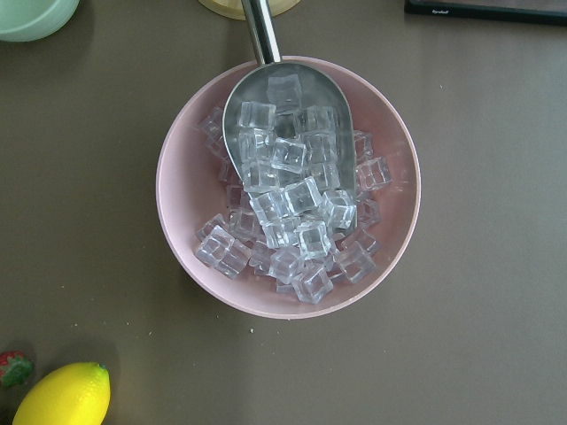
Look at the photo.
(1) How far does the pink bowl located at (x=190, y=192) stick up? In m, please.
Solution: 0.095 metres
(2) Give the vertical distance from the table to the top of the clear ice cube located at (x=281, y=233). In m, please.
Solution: 0.086 metres
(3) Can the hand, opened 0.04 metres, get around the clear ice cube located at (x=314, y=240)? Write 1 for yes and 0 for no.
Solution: 1
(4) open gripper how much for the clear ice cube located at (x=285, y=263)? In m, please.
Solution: 0.024 metres
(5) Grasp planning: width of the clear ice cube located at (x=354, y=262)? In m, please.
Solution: 0.025 metres
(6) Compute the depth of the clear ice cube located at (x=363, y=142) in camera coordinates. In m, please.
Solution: 0.356 metres
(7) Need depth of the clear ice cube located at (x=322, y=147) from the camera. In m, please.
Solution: 0.319 metres
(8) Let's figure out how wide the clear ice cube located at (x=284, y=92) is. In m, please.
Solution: 0.026 metres
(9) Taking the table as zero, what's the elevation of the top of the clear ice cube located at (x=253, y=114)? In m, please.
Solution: 0.093 metres
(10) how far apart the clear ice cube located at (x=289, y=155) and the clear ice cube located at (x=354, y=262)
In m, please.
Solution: 0.099 metres
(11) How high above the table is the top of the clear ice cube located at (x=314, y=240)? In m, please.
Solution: 0.091 metres
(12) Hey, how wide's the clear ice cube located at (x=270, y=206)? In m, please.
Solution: 0.026 metres
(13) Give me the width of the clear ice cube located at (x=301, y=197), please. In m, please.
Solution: 0.025 metres
